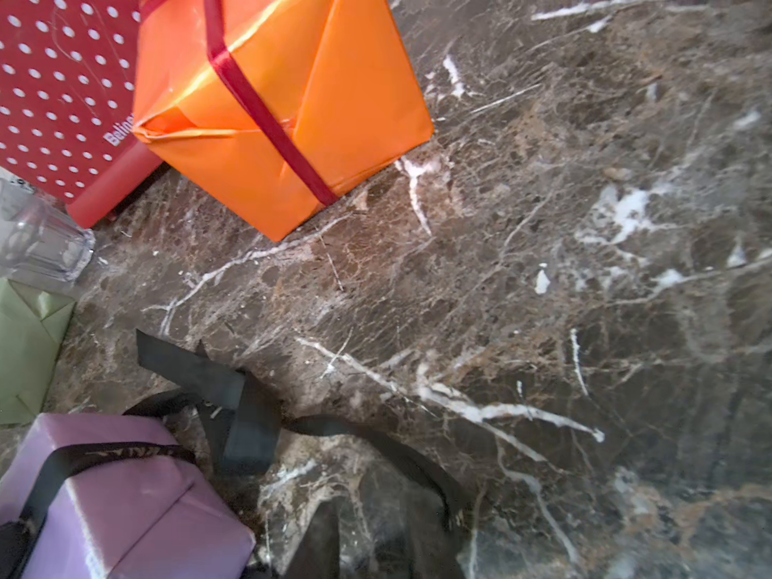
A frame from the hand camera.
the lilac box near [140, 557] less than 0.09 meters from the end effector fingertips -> No
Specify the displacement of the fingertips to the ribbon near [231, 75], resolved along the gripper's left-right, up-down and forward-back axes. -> 0.068 meters to the left, 0.107 meters up and 0.133 meters forward
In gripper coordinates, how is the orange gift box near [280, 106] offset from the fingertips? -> 0.049 meters to the left, 0.095 meters up and 0.145 meters forward
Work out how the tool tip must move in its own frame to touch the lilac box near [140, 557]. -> 0.100 meters to the left, 0.067 meters down and 0.029 meters forward
